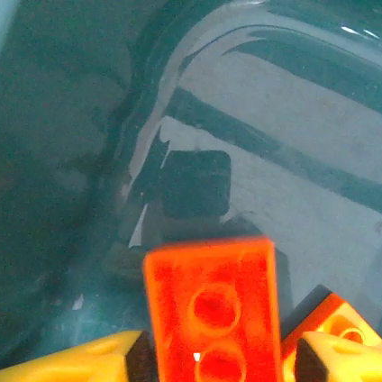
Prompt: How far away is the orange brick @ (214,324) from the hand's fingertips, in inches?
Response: 0.4 in

